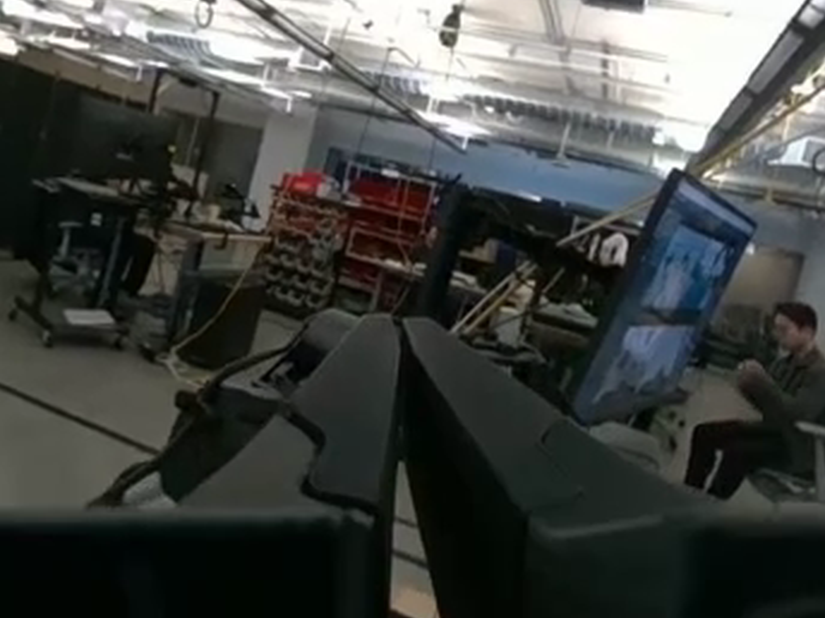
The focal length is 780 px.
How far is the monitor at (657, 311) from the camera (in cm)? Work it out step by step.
Real size ~ 42.7 cm
Edge pixels: (604, 420), (715, 194)
Apparent size = sqrt((715 - 604)**2 + (420 - 194)**2) = 252 px
Distance = focal length * real size / apparent size = 780 * 42.7 / 252 = 132.2 cm
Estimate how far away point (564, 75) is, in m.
5.35
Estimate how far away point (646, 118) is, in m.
5.39
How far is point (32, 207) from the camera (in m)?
5.81
